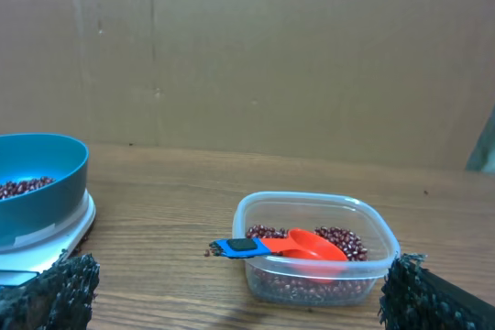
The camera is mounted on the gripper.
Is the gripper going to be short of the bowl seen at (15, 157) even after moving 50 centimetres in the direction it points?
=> no
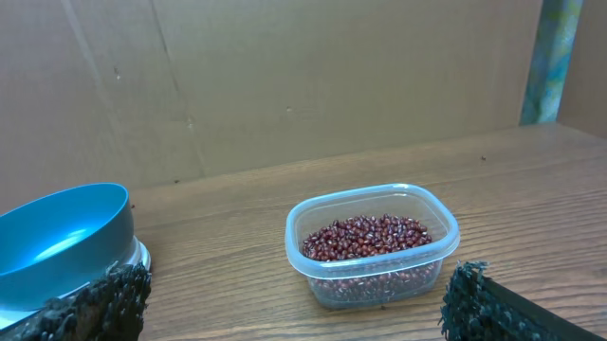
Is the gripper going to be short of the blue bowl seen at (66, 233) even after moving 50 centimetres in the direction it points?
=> no
